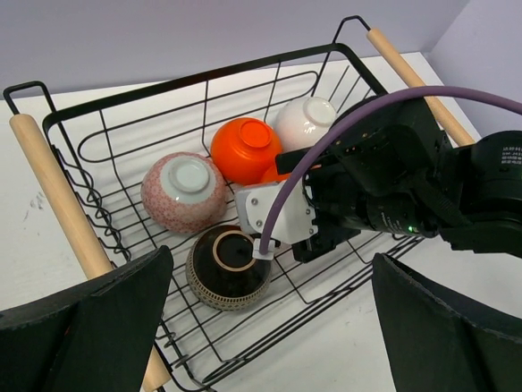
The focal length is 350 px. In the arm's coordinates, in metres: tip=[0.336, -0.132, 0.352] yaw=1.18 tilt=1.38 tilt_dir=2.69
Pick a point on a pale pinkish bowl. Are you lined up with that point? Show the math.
Pale pinkish bowl: pixel (183, 190)
Going straight down, the gripper lands at: (201, 352)
Gap right in the picture ≈ -0.049 m
Gap up in the picture ≈ 0.178 m
Picture right, in the arm's axes = (cos(yaw), sin(yaw)) = (cos(1.18), sin(1.18)) = (0.381, 0.925)
Picture up, in the arm's axes = (-sin(yaw), cos(yaw)) = (-0.925, 0.381)
Move = gap right × picture right + gap up × picture up = -0.049 × (0.381, 0.925) + 0.178 × (-0.925, 0.381) = (-0.183, 0.022) m
Goal = tip + move = (0.336, -0.132) + (-0.183, 0.022) = (0.153, -0.110) m
Length of the move = √((-0.183)² + 0.022²) = 0.184 m
Lined up (within 0.02 m)? 0.184 ≥ 0.02, so no
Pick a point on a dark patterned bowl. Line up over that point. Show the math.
Dark patterned bowl: pixel (228, 266)
Going straight down, the gripper lands at: (201, 352)
Gap right in the picture ≈ 0.013 m
Gap up in the picture ≈ 0.083 m
Picture right, in the arm's axes = (cos(yaw), sin(yaw)) = (cos(1.18), sin(1.18)) = (0.381, 0.925)
Picture up, in the arm's axes = (-sin(yaw), cos(yaw)) = (-0.925, 0.381)
Move = gap right × picture right + gap up × picture up = 0.013 × (0.381, 0.925) + 0.083 × (-0.925, 0.381) = (-0.072, 0.044) m
Goal = tip + move = (0.336, -0.132) + (-0.072, 0.044) = (0.264, -0.088) m
Length of the move = √((-0.072)² + 0.044²) = 0.084 m
Lined up already (within 0.02 m)? 0.084 ≥ 0.02, so no
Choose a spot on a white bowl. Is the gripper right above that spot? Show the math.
White bowl: pixel (306, 119)
Going straight down, the gripper lands at: (201, 352)
Gap right in the picture ≈ 0.110 m
Gap up in the picture ≈ 0.330 m
Picture right, in the arm's axes = (cos(yaw), sin(yaw)) = (cos(1.18), sin(1.18)) = (0.381, 0.925)
Picture up, in the arm's axes = (-sin(yaw), cos(yaw)) = (-0.925, 0.381)
Move = gap right × picture right + gap up × picture up = 0.110 × (0.381, 0.925) + 0.330 × (-0.925, 0.381) = (-0.263, 0.227) m
Goal = tip + move = (0.336, -0.132) + (-0.263, 0.227) = (0.073, 0.095) m
Length of the move = √((-0.263)² + 0.227²) = 0.347 m
Lined up (within 0.02 m)? 0.347 ≥ 0.02, so no
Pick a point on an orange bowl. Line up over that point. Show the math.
Orange bowl: pixel (244, 148)
Going straight down, the gripper lands at: (201, 352)
Gap right in the picture ≈ 0.021 m
Gap up in the picture ≈ 0.263 m
Picture right, in the arm's axes = (cos(yaw), sin(yaw)) = (cos(1.18), sin(1.18)) = (0.381, 0.925)
Picture up, in the arm's axes = (-sin(yaw), cos(yaw)) = (-0.925, 0.381)
Move = gap right × picture right + gap up × picture up = 0.021 × (0.381, 0.925) + 0.263 × (-0.925, 0.381) = (-0.235, 0.120) m
Goal = tip + move = (0.336, -0.132) + (-0.235, 0.120) = (0.101, -0.012) m
Length of the move = √((-0.235)² + 0.120²) = 0.264 m
Lined up already (within 0.02 m)? 0.264 ≥ 0.02, so no
